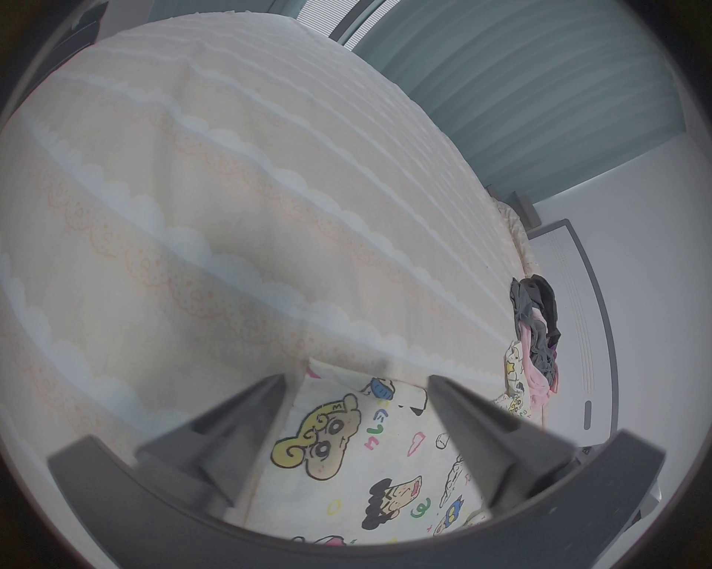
### Is the point at x=413, y=156 nearer the camera than the point at x=349, y=422, or is it the reverse? Tell me briefly.
It's the point at x=349, y=422.

### What is the depth value of the point at x=390, y=114? (Unit: mm) Tell me briefly.
It's about 318 millimeters away.

### At what distance from the camera does the point at x=504, y=246 appear? (Unit: mm) Tell me briefly.
Somewhere near 632 millimeters.

### Estimate the true distance between the point at x=211, y=138 and the point at x=262, y=166. (Unit: mm) Tell me briefly.
roughly 43 millimeters

### Estimate the extra distance from the camera to the point at x=477, y=254 compared with the point at x=211, y=138. (Unit: mm) Tell me briefly.
Around 244 millimeters, I think.

### Find the distance between the point at x=262, y=166 and the camera. (Unit: mm) Tell me briefly.
The camera is 108 millimeters from the point at x=262, y=166.

### Find the real distance, not the image one, between the point at x=390, y=114 and the point at x=413, y=156. (Unit: mm) Tell me briefly.
Best guess: 138 millimeters.

